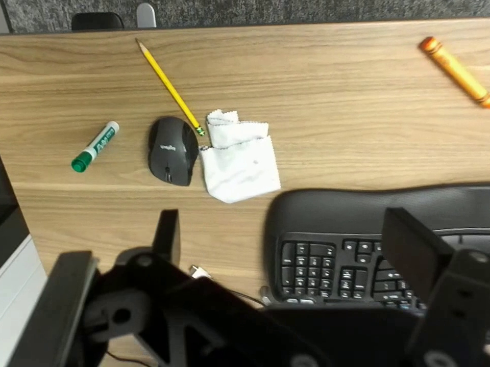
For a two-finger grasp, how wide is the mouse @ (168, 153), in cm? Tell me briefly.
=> The mouse @ (168, 153) is approximately 6.7 centimetres in width.
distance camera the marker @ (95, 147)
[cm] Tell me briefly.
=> The scene depth at the marker @ (95, 147) is 45.7 centimetres.
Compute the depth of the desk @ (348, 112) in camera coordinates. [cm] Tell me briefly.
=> The scene depth at the desk @ (348, 112) is 46.9 centimetres.
